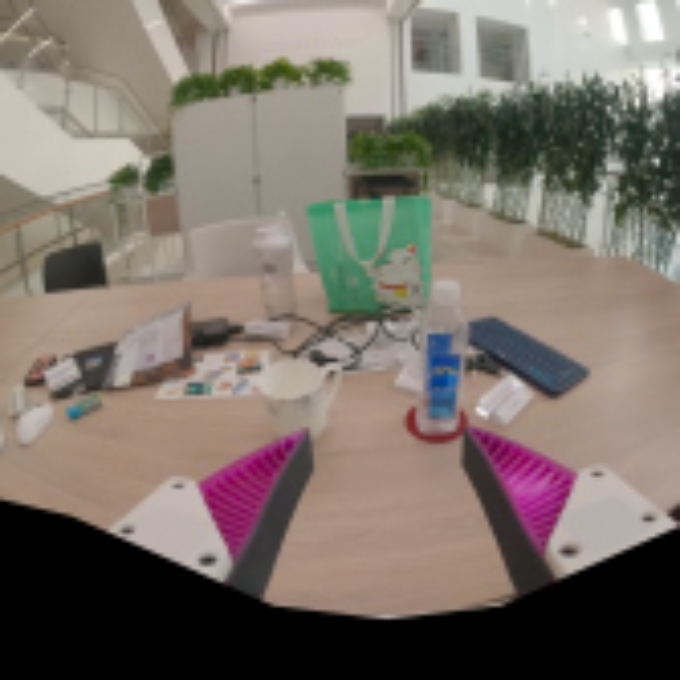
[request] Which one's nearer, point x=250, y=99 or point x=246, y=42?
a: point x=250, y=99
b: point x=246, y=42
[reply] a
[request] What's the straight distance from point x=405, y=454 over to point x=511, y=270?
a: 51.3 centimeters
b: 83.9 centimeters
c: 137.1 centimeters
[reply] b
[request] the depth at point x=417, y=401?
a: 53.7 centimeters
b: 31.4 centimeters
[reply] a
[request] From point x=417, y=401, how far is point x=250, y=99?
a: 678.8 centimeters
b: 299.2 centimeters
c: 450.7 centimeters
[reply] b
[request] I'm trying to figure out how much farther back point x=511, y=270 is than point x=405, y=454. Any idea?
a: 8.5 centimeters
b: 31.1 centimeters
c: 16.3 centimeters
d: 59.2 centimeters
[reply] d
[request] Need to know the nearer one: point x=282, y=26 or point x=189, y=388.
a: point x=282, y=26
b: point x=189, y=388
[reply] b
